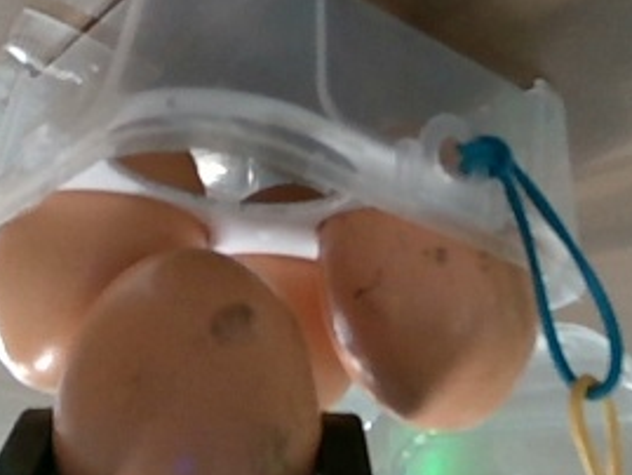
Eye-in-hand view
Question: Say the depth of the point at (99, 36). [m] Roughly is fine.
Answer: 0.16 m

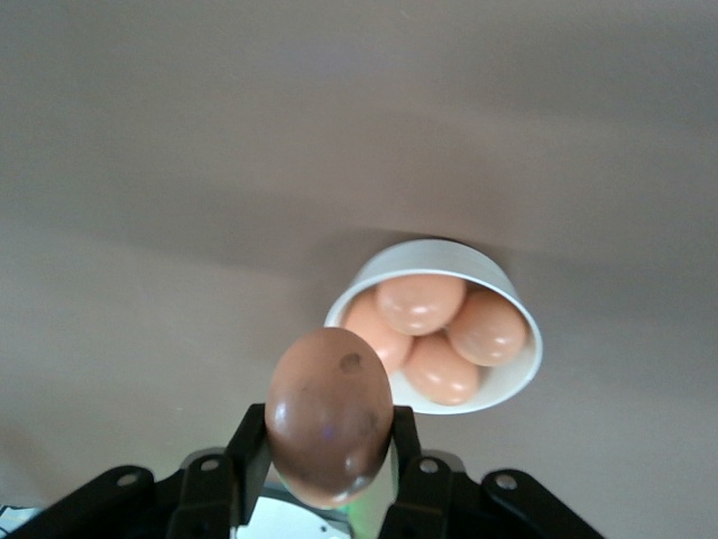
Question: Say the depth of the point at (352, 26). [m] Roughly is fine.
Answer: 0.19 m

